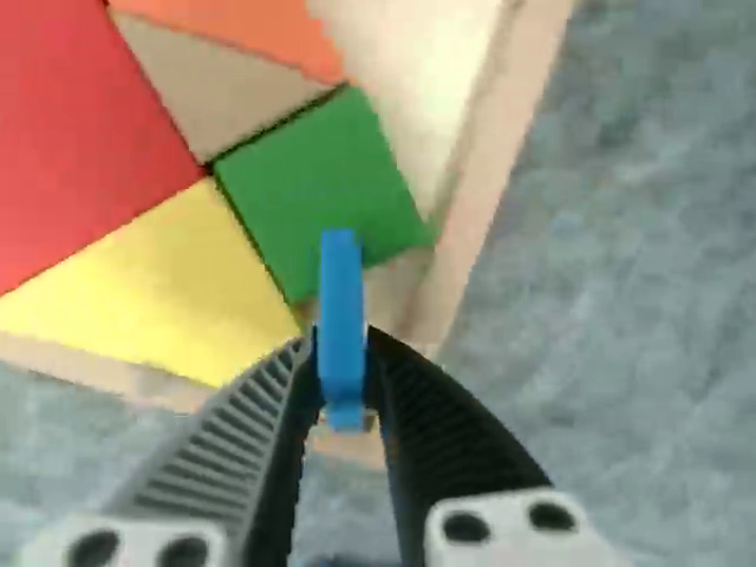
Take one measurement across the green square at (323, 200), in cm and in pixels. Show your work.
Physical span ≈ 3.6 cm
Edges: (251, 240), (394, 162)
Apparent span = √((394 - 251)² + (240 - 162)²) = 163 px
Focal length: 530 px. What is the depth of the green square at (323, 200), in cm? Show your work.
Depth = focal length · physical span / apparent span = 530 · 3.6 / 163 = 11.7 cm
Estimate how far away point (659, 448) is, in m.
0.141
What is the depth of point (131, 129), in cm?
11.3
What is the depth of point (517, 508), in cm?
7.4
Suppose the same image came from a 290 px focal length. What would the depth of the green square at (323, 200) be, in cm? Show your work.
Depth = focal length · physical span / apparent span = 290 · 3.6 / 163 = 6.4 cm
